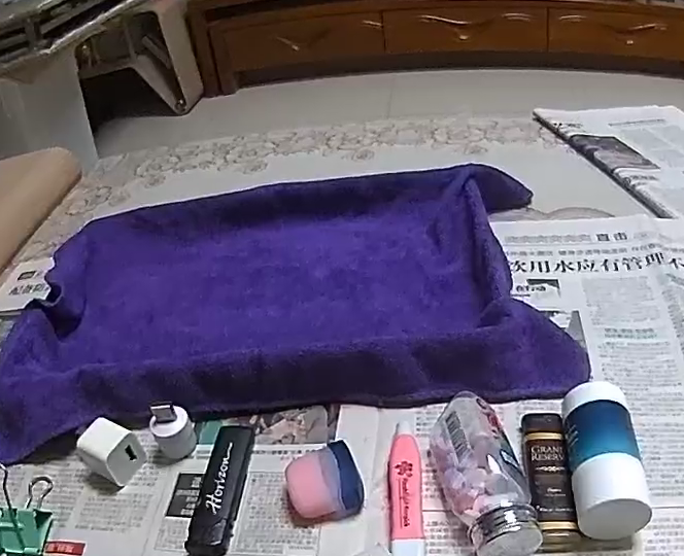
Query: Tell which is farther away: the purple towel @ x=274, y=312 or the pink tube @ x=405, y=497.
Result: purple towel
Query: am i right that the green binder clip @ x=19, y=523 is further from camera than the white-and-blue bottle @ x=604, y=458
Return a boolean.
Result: true
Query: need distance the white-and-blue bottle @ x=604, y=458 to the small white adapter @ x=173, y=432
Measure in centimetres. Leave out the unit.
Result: 22.6
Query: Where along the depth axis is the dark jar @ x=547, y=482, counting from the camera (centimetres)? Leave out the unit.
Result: 28.5
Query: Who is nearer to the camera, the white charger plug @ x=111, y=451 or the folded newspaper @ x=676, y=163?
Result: white charger plug
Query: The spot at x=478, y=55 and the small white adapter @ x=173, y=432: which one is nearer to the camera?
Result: small white adapter @ x=173, y=432
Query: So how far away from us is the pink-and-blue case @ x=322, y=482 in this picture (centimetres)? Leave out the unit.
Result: 29.6
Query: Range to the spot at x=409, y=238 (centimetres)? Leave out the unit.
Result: 48.9
